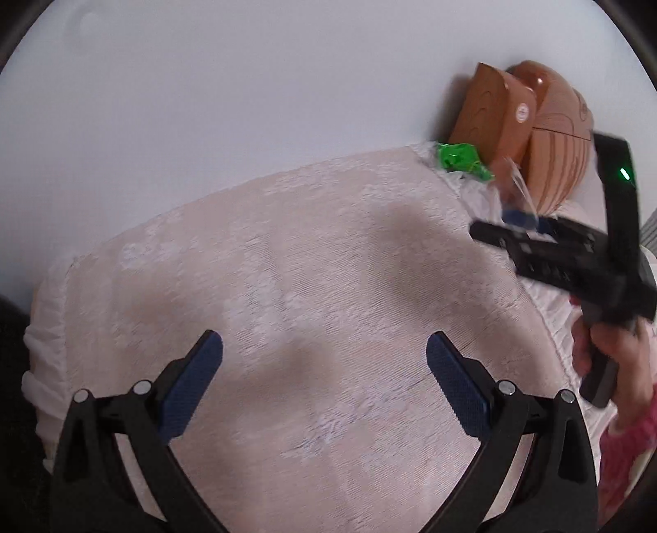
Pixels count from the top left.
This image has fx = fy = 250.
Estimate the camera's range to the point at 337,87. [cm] 24.4 cm.
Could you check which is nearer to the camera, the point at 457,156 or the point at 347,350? The point at 347,350.
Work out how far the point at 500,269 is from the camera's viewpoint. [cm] 25.4 cm.
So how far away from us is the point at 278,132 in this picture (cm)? 26.6 cm.
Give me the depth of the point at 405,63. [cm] 24.0 cm.
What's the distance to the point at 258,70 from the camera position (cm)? 19.2 cm.
